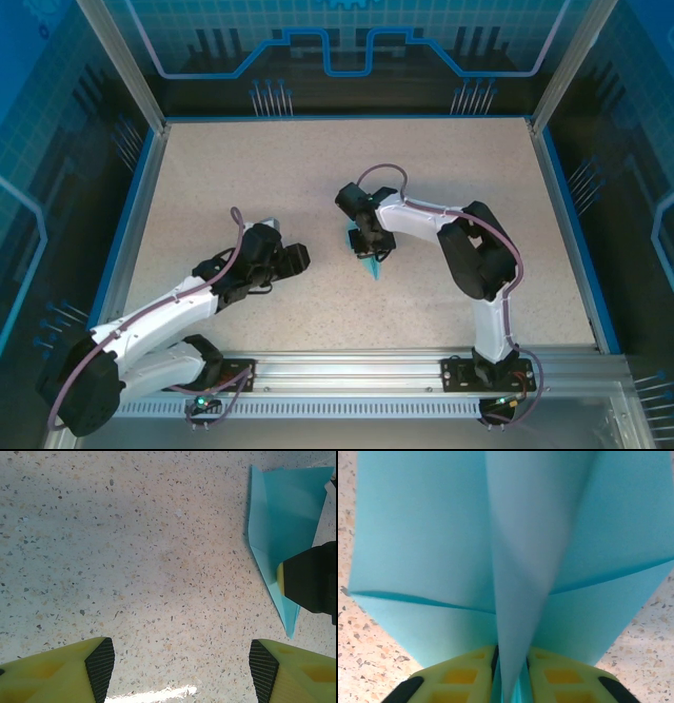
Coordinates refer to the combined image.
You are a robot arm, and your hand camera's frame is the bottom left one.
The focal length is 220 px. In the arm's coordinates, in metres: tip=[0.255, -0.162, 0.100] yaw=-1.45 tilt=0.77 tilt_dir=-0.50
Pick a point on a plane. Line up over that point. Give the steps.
Plane: at (279, 518)
Going straight down, the gripper lands at: (126, 624)
Error right in the image ≈ 0.174 m
Error up in the image ≈ 0.114 m
Image right, in the arm's axes = (cos(yaw), sin(yaw)) = (cos(-1.45), sin(-1.45)) = (0.121, -0.993)
Image up, in the arm's axes = (-sin(yaw), cos(yaw)) = (0.993, 0.121)
Move = error right * image right + error up * image up = 0.174 * (0.121, -0.993) + 0.114 * (0.993, 0.121) = (0.134, -0.159) m
Target = tip + move = (0.255, -0.162) + (0.134, -0.159) = (0.389, -0.321) m
Distance to move = sqrt(0.134^2 + (-0.159)^2) = 0.208 m
Lined up before moving (within 0.02 m)? 0.208 >= 0.02, so no
